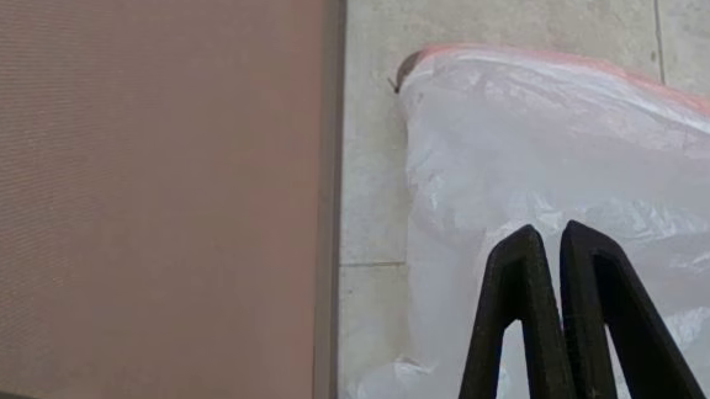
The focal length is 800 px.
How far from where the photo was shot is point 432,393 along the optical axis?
57.1cm

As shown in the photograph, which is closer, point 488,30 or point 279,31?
point 279,31

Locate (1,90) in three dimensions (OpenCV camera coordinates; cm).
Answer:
(-11.3, -3.4, 28.9)

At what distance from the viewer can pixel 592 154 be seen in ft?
1.978

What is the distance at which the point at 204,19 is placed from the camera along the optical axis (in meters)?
0.468

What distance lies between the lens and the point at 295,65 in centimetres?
63.1

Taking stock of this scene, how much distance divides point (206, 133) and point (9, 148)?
17.1 cm

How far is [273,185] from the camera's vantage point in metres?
0.558

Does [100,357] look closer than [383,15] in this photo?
Yes

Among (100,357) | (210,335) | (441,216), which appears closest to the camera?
(100,357)

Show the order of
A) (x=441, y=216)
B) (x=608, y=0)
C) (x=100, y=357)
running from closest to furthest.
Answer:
(x=100, y=357) → (x=441, y=216) → (x=608, y=0)

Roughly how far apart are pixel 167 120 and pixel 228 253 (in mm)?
91

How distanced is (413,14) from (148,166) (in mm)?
490

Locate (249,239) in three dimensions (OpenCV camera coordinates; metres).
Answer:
(-0.063, 0.025, 0.506)

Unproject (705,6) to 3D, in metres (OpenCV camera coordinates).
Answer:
(0.339, -0.189, 0.764)

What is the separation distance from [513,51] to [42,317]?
0.493m

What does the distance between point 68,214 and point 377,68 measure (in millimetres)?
517

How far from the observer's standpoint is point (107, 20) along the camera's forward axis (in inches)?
14.26

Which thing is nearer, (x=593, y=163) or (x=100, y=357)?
(x=100, y=357)

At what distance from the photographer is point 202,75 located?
0.456m

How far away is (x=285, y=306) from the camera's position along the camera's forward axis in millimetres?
560

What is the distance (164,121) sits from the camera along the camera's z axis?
1.331ft

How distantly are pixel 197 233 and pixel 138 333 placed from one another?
0.274ft
